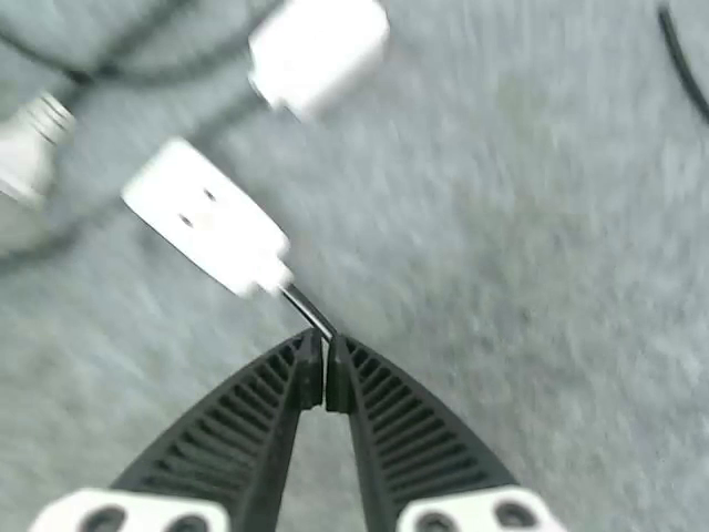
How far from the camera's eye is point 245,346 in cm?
18.5

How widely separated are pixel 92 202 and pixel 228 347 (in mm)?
75

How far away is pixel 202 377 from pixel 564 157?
0.561ft

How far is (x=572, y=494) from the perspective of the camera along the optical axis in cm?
18.8

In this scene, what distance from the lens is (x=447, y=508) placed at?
0.074 meters

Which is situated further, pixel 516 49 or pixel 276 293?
pixel 516 49

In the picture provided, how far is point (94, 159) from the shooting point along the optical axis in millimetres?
191

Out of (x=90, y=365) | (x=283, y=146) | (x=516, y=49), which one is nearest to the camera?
(x=90, y=365)

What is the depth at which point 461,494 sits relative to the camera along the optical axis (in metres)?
0.077

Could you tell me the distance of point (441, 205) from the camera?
0.203 metres

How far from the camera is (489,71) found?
217mm

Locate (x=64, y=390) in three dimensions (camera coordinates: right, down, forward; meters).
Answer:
(-0.105, 0.044, 0.176)

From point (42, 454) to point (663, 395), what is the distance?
0.231 metres

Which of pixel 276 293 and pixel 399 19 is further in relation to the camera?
pixel 399 19

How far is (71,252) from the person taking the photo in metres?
0.184

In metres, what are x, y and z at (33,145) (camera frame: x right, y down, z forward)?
(-0.120, -0.044, 0.182)

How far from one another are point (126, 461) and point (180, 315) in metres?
0.053

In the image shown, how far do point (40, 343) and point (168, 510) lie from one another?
13.8 centimetres

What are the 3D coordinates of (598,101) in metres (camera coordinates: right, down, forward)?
(0.103, -0.073, 0.221)

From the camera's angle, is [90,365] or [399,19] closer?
[90,365]

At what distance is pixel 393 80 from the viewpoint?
0.211 m

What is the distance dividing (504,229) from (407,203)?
0.042 m

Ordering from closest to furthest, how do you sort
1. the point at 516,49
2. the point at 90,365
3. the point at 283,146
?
the point at 90,365 → the point at 283,146 → the point at 516,49
